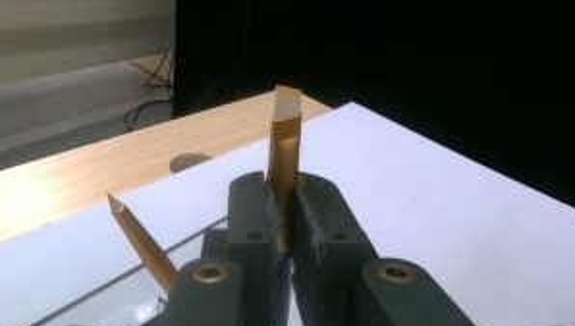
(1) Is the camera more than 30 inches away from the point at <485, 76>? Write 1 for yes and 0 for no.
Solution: 1
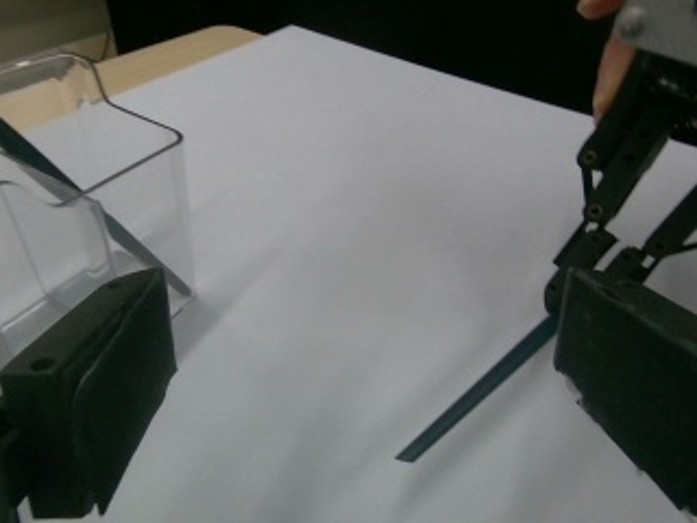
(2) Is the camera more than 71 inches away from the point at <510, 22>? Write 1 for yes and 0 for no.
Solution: 0
